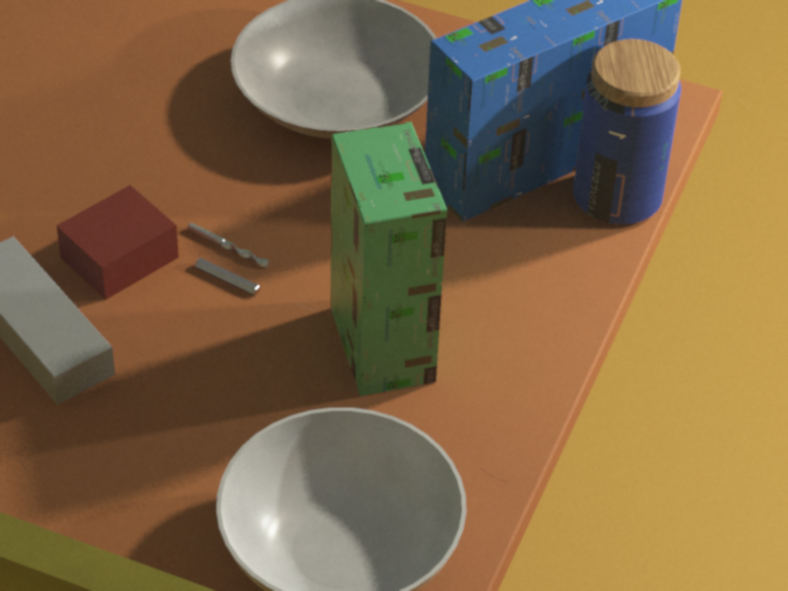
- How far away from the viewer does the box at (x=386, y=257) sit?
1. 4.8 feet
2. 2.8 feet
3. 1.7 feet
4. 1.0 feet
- 1
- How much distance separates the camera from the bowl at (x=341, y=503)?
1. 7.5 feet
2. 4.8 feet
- 2
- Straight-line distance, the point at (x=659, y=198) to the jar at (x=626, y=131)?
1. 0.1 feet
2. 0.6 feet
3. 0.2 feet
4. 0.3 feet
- 4
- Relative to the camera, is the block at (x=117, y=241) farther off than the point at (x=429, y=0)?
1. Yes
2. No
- 2
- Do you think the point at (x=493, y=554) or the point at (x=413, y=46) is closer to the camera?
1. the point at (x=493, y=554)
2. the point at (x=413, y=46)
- 1
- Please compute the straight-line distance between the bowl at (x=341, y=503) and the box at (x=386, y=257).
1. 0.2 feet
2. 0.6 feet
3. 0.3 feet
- 2
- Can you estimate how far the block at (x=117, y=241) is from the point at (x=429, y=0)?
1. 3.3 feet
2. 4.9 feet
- 2
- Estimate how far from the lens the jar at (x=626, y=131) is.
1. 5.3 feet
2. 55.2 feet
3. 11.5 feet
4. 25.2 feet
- 1
